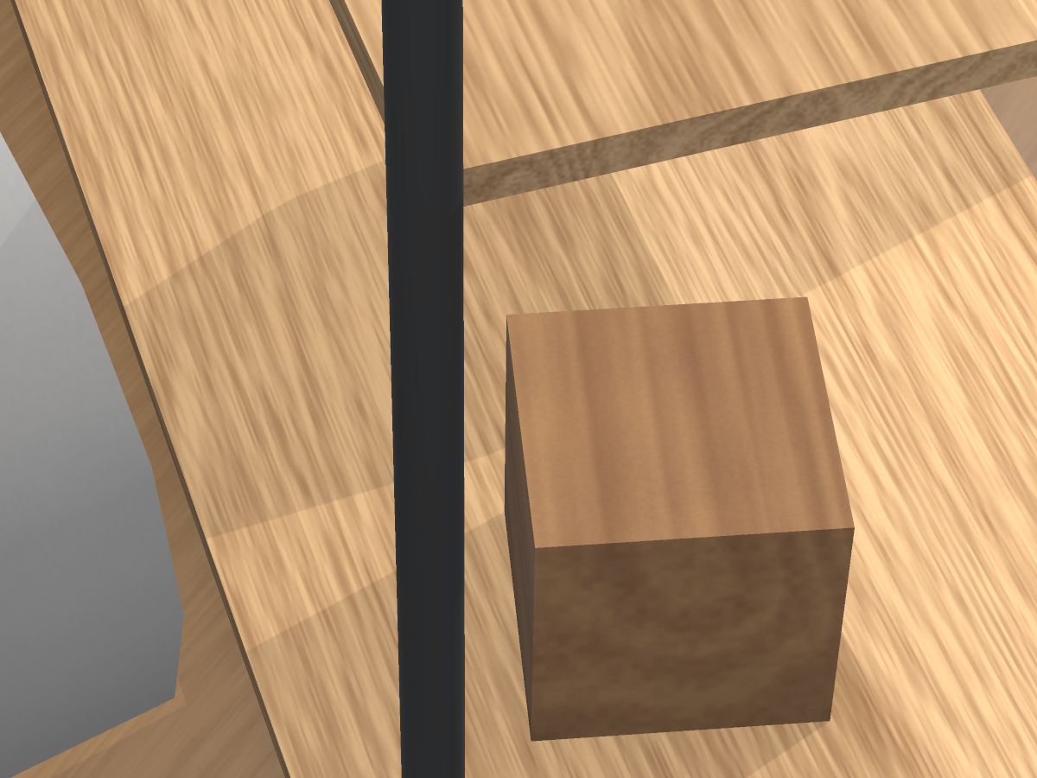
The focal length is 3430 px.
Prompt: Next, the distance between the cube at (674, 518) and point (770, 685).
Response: 4.6 centimetres

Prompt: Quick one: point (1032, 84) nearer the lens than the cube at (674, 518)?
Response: nope

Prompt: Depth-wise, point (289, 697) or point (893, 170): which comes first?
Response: point (289, 697)

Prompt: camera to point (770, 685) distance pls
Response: 60.8 centimetres

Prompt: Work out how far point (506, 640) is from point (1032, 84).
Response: 19.4 centimetres

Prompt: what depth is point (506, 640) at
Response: 62.9 centimetres

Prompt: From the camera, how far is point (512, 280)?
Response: 69.1 centimetres

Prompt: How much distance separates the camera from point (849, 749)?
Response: 61.3 centimetres

